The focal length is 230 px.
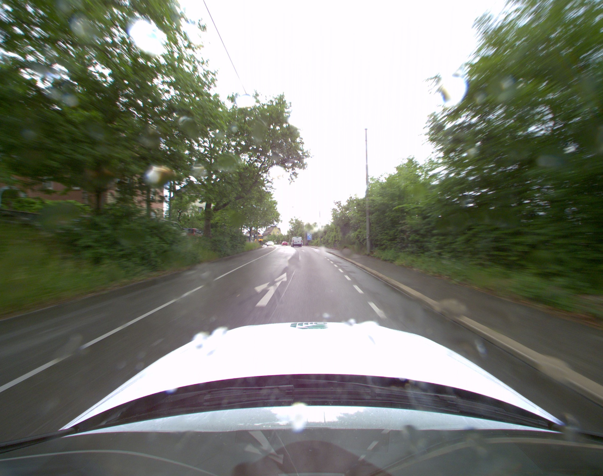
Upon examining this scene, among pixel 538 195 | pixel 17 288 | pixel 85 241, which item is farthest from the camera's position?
pixel 85 241

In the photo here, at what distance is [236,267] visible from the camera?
40.6 feet

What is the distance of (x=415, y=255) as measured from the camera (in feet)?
36.4

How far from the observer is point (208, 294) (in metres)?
6.32

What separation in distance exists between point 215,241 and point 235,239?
3655mm

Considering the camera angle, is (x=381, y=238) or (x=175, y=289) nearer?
(x=175, y=289)

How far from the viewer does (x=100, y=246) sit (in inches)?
337

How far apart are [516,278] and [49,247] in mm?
13980

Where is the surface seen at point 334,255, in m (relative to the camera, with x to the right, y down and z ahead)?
(2.58, 1.69, 20.54)

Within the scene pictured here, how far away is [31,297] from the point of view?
5460mm

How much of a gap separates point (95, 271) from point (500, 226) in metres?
13.0

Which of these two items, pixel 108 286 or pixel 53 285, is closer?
pixel 53 285

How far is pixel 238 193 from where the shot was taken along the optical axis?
19.6m

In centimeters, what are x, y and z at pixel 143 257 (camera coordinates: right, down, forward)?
(-713, 92, 993)

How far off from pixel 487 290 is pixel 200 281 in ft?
29.0

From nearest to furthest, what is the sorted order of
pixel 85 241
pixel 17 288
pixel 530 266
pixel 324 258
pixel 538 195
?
pixel 538 195 < pixel 530 266 < pixel 17 288 < pixel 85 241 < pixel 324 258

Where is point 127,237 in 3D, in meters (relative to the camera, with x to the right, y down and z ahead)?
(-7.27, 0.02, 9.19)

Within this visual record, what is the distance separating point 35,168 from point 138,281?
5256 millimetres

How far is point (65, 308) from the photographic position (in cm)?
597

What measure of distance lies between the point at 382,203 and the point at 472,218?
314 inches

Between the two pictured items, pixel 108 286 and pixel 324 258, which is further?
pixel 324 258

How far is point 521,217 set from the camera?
558 cm

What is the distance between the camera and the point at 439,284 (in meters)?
6.60
